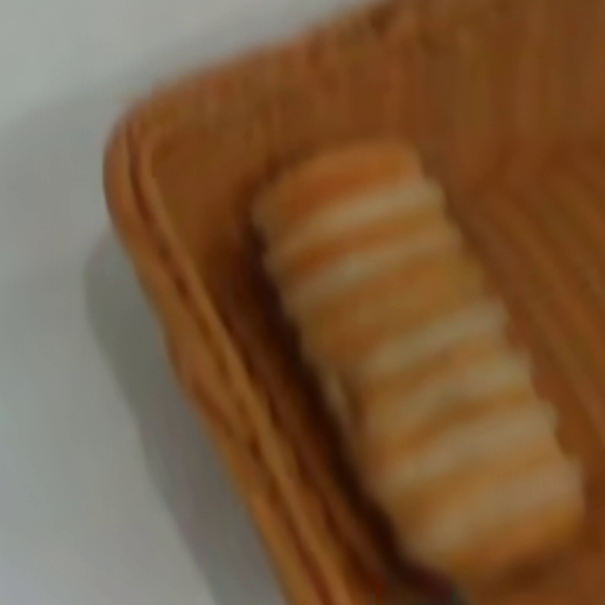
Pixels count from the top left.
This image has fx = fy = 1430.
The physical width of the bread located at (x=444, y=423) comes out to 0.061 metres.
